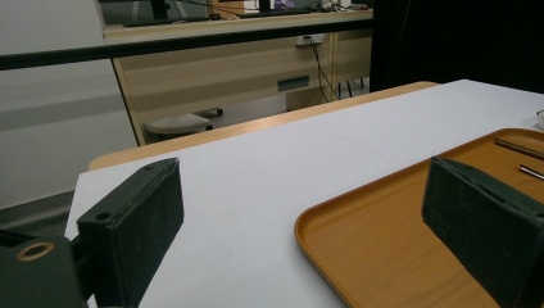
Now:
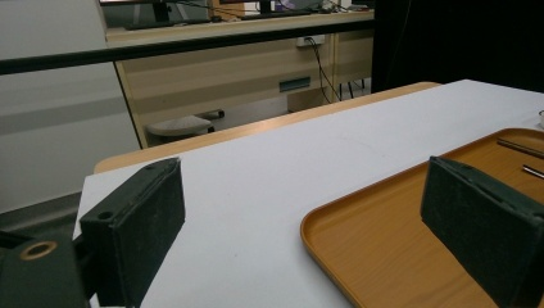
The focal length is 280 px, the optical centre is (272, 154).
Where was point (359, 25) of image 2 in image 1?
[359, 24]
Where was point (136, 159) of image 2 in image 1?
[132, 157]
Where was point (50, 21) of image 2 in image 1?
[47, 17]
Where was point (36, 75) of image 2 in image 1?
[33, 71]
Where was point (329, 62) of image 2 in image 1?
[327, 61]
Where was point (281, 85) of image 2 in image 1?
[280, 84]
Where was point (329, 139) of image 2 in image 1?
[326, 138]
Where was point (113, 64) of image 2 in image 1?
[111, 62]
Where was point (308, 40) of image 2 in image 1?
[307, 39]
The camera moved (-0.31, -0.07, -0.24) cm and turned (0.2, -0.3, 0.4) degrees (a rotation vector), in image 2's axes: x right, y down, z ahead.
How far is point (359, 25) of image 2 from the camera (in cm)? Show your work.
Match in image 1: (359, 24)
Lens distortion: small
Corrected for the turn = (359, 24) rotated by (-0.2, 0.3, -0.4) degrees = (360, 24)
Shift in x = 360 - 359 = 1 px, too small to triangulate
Depth by eye ~ 126.5 cm
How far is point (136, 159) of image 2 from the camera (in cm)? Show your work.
Match in image 1: (132, 157)
Lens distortion: small
Corrected for the turn = (132, 157) rotated by (-0.2, 0.3, -0.4) degrees = (134, 159)
Shift in x = 134 - 136 = -2 px, too small to triangulate
Depth by eye ~ 43.7 cm
